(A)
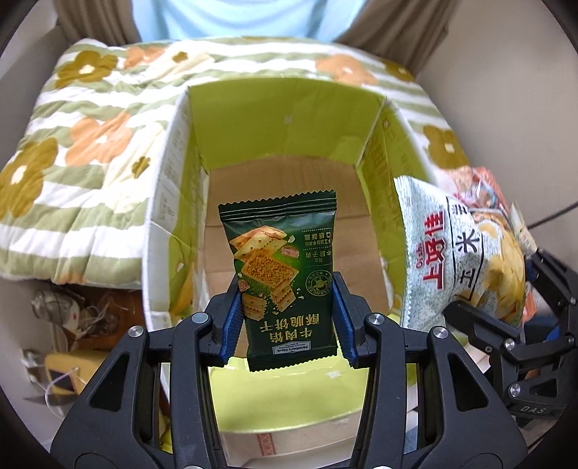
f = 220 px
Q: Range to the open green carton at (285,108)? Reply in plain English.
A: I'd say 268 mm.
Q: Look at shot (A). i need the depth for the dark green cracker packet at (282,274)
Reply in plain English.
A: Close to 102 mm.
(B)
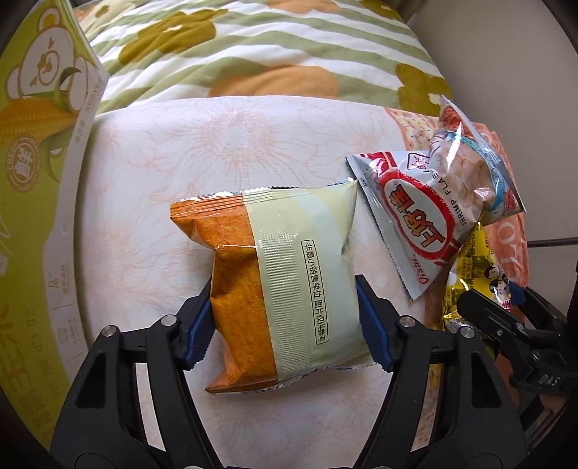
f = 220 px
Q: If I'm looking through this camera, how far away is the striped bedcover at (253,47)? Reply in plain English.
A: About 361 mm from the camera.
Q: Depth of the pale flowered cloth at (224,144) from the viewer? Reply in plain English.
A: Maybe 146 mm.
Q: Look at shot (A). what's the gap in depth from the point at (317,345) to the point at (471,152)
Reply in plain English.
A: Around 694 mm deeper.
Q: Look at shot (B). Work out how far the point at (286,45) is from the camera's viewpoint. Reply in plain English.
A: 383 mm from the camera.
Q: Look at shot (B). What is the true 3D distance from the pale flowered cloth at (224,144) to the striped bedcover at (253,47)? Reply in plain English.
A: Just about 383 mm.
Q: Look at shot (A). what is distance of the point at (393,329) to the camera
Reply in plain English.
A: 69 mm from the camera.
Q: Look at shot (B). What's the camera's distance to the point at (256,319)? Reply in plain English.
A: It's roughly 82 mm from the lens.
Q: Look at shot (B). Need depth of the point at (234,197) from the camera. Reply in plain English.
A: It's roughly 102 mm from the lens.
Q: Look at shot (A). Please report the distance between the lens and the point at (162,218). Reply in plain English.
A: Its depth is about 166 mm.
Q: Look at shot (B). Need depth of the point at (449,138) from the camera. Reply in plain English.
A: Close to 123 mm.
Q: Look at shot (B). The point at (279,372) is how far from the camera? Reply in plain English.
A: Estimated at 80 mm.
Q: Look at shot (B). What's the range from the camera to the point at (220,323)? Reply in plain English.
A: The point at (220,323) sits about 85 mm away.
